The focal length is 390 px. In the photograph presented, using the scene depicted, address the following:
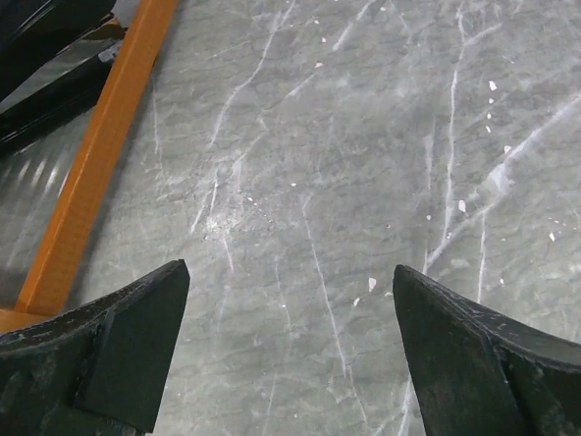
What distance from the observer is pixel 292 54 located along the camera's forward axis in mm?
256

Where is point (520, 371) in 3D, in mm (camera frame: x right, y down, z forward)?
(45, 30, 73)

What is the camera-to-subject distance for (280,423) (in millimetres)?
189

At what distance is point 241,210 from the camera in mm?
225

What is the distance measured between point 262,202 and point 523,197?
0.148 metres

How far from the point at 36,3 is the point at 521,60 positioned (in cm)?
28.0

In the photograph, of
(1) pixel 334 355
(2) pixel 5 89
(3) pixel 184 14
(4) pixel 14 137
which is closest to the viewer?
(1) pixel 334 355

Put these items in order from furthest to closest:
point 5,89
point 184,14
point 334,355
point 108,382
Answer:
point 184,14 > point 5,89 > point 334,355 > point 108,382

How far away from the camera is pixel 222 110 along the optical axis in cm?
24.7

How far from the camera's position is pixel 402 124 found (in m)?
0.233

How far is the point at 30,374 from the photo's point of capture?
0.068 metres

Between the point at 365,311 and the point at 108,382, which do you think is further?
the point at 365,311

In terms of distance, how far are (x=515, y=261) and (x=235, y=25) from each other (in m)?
0.233

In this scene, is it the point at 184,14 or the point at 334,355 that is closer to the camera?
the point at 334,355

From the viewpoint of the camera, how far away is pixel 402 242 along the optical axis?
21.1 cm

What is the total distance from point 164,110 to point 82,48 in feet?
0.186

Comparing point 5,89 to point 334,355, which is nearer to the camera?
point 334,355

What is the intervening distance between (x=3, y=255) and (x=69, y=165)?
66 millimetres

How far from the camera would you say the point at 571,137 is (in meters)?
0.221

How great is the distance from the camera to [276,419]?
0.189m

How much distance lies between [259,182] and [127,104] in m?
0.094

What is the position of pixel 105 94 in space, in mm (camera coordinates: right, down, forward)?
(-107, -71, 224)

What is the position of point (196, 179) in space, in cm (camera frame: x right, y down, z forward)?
(-5.7, -2.3, 23.4)
